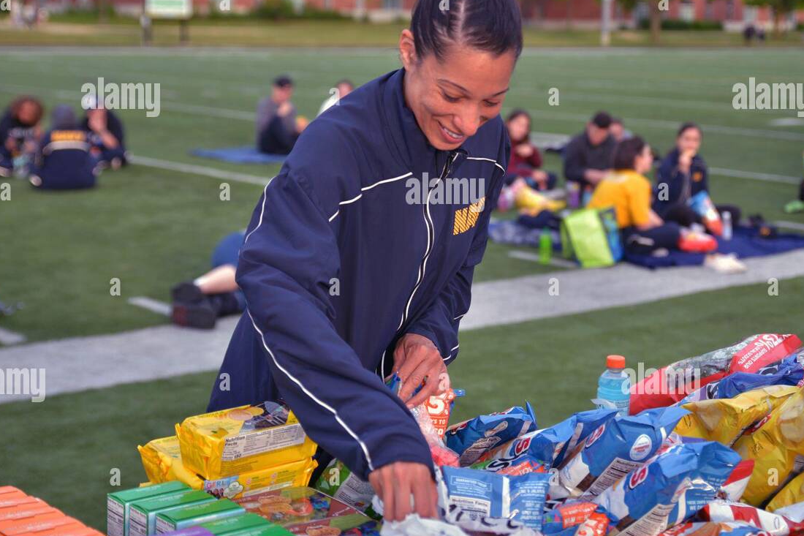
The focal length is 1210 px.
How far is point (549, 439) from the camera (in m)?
3.48
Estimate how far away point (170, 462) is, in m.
3.44
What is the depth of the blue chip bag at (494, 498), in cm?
293.9
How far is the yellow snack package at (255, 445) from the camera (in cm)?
328.3
